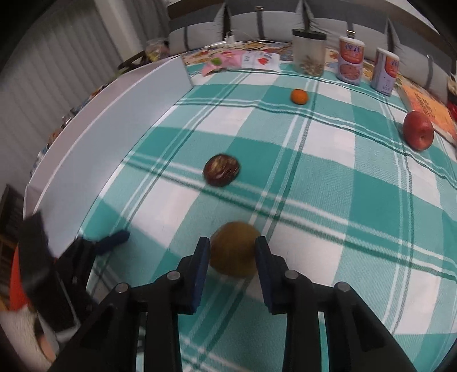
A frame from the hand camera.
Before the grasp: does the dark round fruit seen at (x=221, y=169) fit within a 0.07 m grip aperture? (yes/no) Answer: Yes.
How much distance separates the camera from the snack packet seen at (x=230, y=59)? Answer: Depth: 36.5 cm.
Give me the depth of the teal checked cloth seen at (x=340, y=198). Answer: It's 16.8 cm away.
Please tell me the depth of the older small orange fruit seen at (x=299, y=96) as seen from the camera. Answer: Close to 25.0 cm.
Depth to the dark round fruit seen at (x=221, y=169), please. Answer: 19.4 cm.
